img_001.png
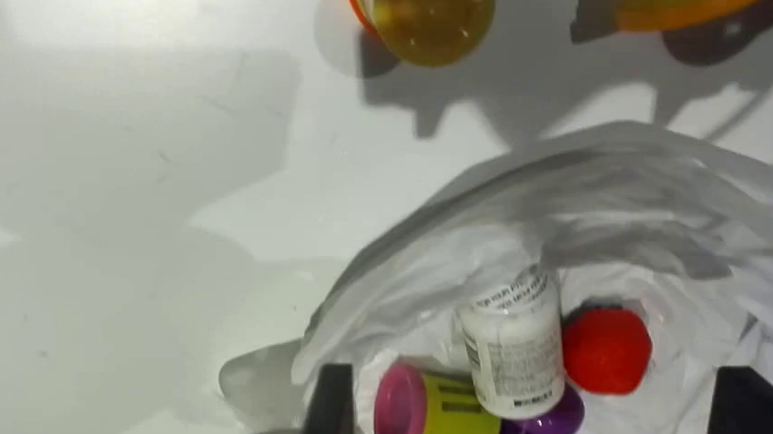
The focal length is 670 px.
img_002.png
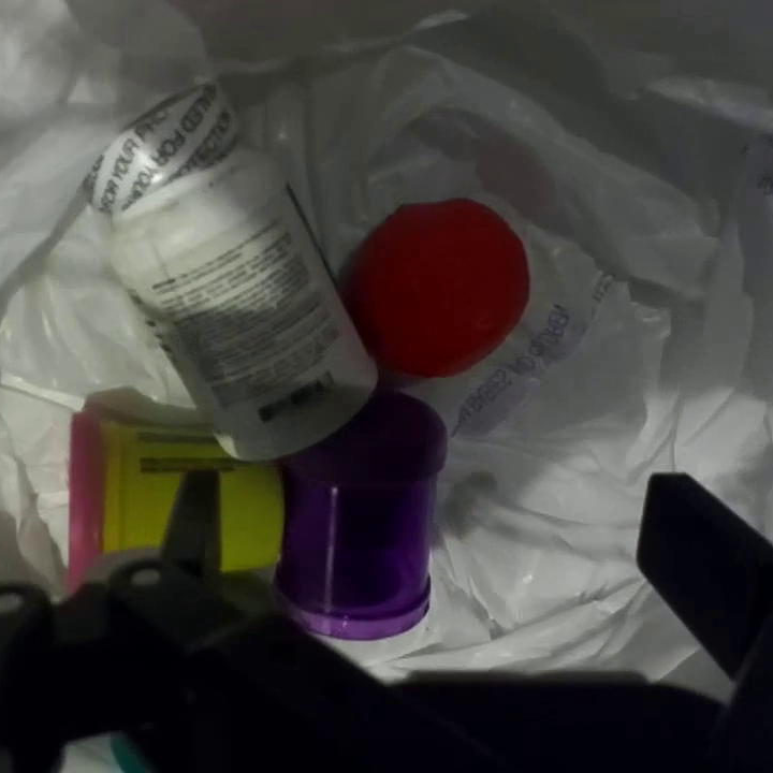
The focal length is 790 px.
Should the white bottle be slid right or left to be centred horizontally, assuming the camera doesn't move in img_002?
right
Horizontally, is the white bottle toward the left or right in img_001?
right
